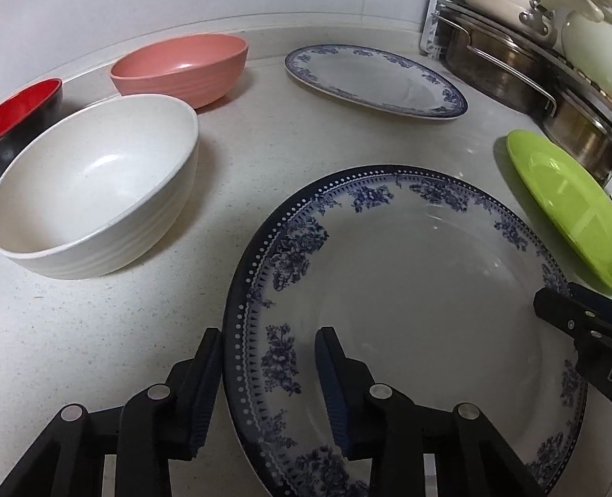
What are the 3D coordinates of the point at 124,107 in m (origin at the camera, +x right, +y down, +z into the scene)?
(-0.109, -0.089, 0.145)

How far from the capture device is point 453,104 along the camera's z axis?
271mm

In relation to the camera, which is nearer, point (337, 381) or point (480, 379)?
point (337, 381)

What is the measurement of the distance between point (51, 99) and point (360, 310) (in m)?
0.250

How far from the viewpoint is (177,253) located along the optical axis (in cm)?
14.1

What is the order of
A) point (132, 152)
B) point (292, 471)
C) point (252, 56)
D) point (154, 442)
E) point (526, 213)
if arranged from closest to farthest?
1. point (154, 442)
2. point (292, 471)
3. point (132, 152)
4. point (526, 213)
5. point (252, 56)

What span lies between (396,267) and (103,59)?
34.2 centimetres

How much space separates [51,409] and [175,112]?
0.164 metres

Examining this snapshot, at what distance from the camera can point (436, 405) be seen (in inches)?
4.26

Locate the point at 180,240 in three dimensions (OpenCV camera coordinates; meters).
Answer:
(-0.065, -0.004, 0.146)

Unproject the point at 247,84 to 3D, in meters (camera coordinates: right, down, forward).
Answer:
(-0.054, -0.165, 0.265)

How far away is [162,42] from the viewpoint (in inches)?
8.90

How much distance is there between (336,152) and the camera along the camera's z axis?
20.3 cm

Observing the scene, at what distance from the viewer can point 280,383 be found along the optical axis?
0.102 meters

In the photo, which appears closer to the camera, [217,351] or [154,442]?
[154,442]

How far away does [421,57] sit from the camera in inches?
16.26

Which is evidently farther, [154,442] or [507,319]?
[507,319]

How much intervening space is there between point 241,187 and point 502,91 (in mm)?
422

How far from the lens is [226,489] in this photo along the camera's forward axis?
8.2 cm

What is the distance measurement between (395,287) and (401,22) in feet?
1.532

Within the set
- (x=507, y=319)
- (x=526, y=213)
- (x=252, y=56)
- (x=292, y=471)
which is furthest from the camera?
(x=252, y=56)

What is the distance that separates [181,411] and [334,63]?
371 mm

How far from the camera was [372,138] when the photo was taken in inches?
8.69
